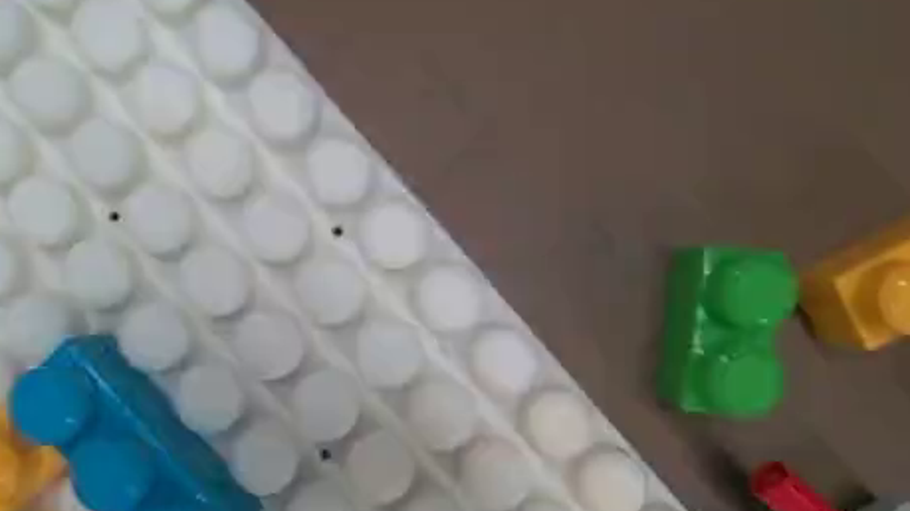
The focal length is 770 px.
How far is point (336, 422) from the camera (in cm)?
29.1
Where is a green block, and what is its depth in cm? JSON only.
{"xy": [720, 327], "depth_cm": 27.7}
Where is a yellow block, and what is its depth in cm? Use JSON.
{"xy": [909, 278], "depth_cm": 26.2}
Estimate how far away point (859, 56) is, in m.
0.307
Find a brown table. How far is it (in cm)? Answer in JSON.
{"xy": [568, 40], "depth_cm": 31.1}
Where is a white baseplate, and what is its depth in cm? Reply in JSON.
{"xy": [314, 256], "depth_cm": 29.3}
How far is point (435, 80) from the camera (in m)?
0.314
